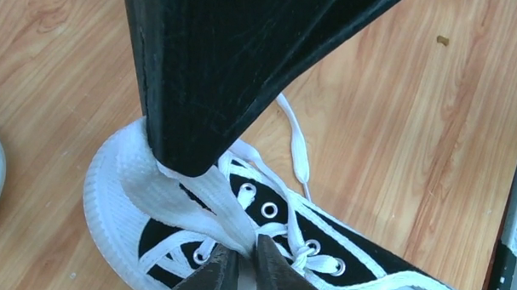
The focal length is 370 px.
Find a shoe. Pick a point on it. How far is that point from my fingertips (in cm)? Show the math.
Where the fingertips would meet: at (247, 242), depth ≈ 14.9 cm
Shoe: at (170, 199), depth ≈ 8.8 cm
Ahead = object depth − fingertip depth = 8.8 − 14.9 = -6.1 cm
Right of the fingertips ≈ -1.8 cm
Down from the fingertips ≈ -1.7 cm
Total distance = √(ahead² + right² + down²) = √((-6.1)² + (-1.8)² + (-1.7)²) = 6.6 cm
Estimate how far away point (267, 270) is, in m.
0.106
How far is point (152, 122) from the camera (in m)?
0.068
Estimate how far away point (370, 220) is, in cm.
26.3
